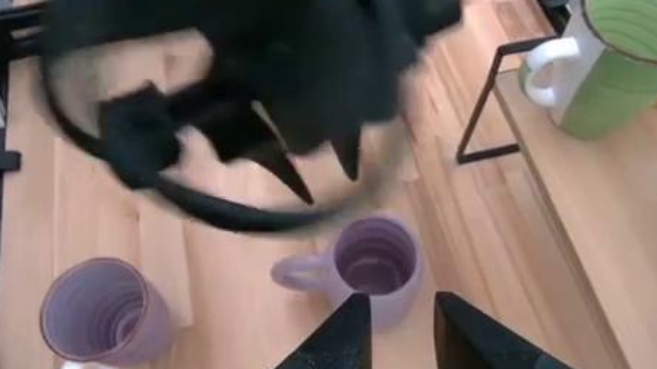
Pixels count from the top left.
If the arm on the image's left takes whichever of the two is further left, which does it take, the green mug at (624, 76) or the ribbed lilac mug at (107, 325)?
the ribbed lilac mug
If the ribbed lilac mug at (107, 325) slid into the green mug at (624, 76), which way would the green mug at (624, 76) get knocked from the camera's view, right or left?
right
